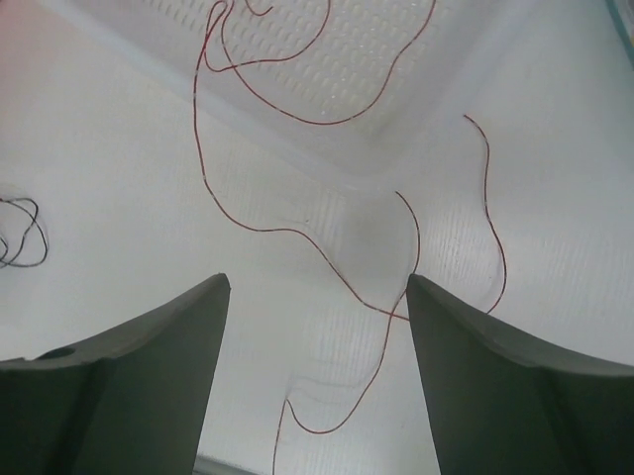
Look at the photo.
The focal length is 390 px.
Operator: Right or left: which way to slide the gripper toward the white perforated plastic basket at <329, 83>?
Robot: right
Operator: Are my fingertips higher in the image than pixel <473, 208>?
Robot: no
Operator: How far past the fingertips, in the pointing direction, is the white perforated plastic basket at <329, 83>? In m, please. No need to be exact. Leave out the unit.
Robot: 0.24
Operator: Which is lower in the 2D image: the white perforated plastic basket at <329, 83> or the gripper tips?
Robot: the gripper tips
